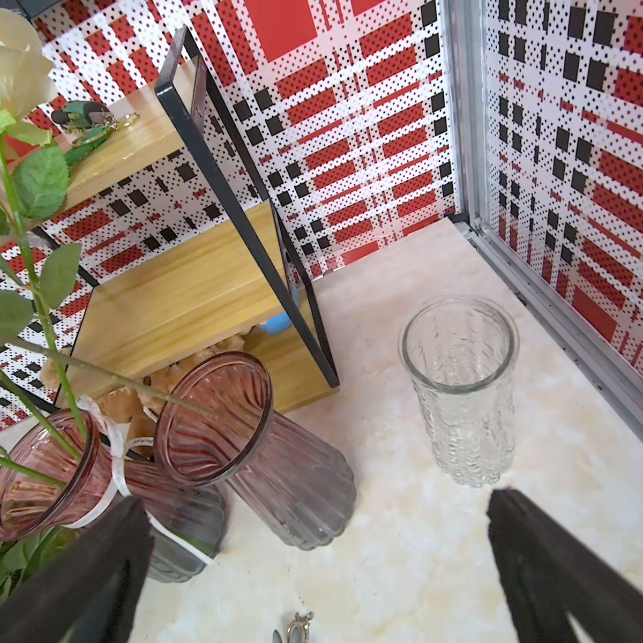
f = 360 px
Would a 30 centimeters advance of the TCP along its approach vector fall short of the empty purple vase at pixel 214,418? (Y/N)
N

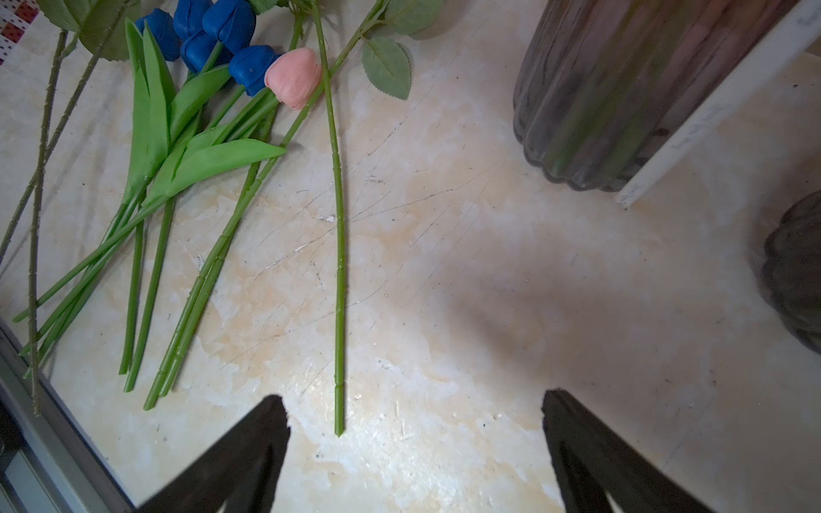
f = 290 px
Would a 10 centimeters advance of the TCP along its approach vector fall short of the pink tulip at pixel 295,75? (Y/N)
Y

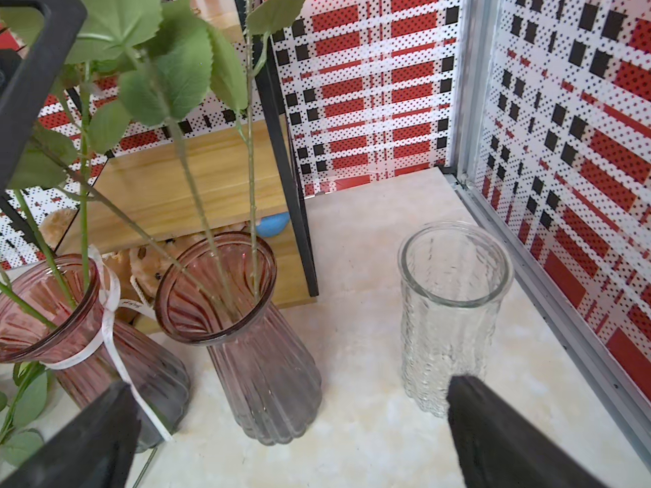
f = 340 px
Would a 7 centimeters advance of the TCP along its approach vector fall short of the ribboned ribbed vase at pixel 74,330? (Y/N)
Y

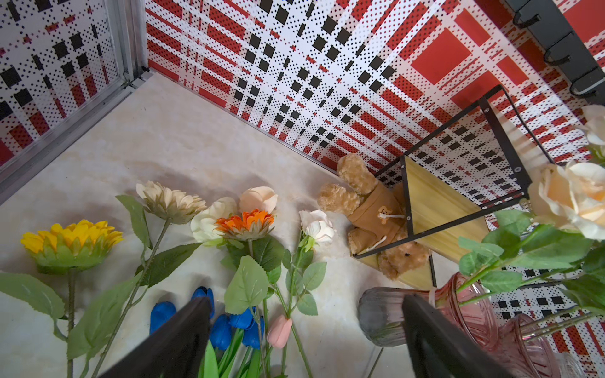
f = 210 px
Would a 16 centimeters advance of the TCP along its approach vector fall short of the cream sunflower at pixel 170,202? (Y/N)
Y

